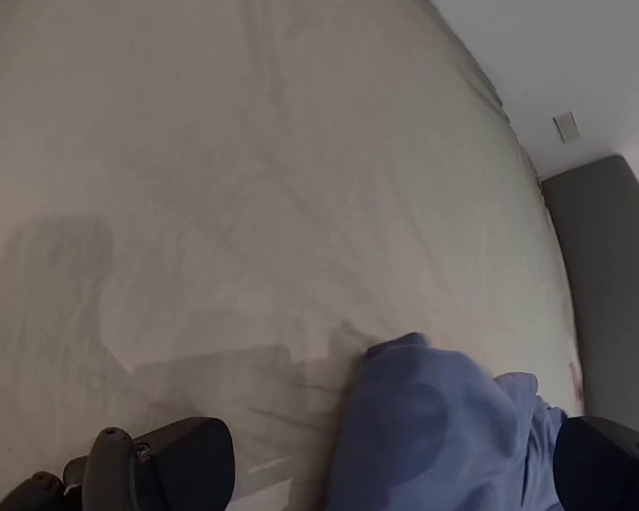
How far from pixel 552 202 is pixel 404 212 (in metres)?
1.453

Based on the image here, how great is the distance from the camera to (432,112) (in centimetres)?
35.3

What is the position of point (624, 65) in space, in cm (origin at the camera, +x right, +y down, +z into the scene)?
(119.8, -87.2, 67.1)

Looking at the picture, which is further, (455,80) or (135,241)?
(455,80)

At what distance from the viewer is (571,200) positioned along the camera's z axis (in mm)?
1105

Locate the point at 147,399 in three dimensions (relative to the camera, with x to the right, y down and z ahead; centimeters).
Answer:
(-5.9, 4.5, 8.7)

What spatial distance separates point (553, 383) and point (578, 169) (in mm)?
1304

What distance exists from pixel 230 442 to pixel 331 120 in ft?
0.634

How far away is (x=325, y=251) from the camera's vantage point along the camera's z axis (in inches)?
6.32

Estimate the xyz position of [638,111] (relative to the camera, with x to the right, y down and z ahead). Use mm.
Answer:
(1419, -744, 782)

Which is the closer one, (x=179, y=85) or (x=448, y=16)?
(x=179, y=85)

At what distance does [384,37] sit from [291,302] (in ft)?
1.232

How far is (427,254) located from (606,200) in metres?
1.418

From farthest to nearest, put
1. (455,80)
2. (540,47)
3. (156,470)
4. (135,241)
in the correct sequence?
(540,47) > (455,80) > (135,241) > (156,470)

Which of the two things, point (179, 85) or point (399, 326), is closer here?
point (179, 85)

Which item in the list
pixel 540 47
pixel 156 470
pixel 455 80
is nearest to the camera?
pixel 156 470

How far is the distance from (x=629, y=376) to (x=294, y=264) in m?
1.224

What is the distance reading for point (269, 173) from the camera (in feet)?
0.499

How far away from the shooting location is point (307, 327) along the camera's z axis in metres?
0.138

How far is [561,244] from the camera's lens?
1066 mm

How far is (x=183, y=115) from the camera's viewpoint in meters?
0.128

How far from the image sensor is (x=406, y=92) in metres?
0.314

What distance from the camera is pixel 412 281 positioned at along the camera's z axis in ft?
0.669
